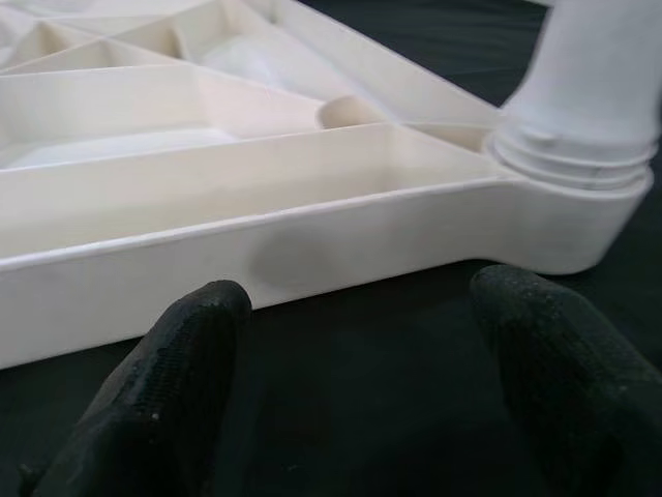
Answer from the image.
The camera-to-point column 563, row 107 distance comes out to 12.8 cm.
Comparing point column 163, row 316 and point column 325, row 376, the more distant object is point column 325, row 376.
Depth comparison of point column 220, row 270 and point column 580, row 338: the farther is point column 220, row 270.
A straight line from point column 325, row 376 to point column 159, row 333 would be 6.3 cm long.
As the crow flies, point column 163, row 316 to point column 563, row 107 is 12.6 cm.
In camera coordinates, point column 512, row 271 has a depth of 9.0 cm.
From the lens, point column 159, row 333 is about 7.1 cm away.
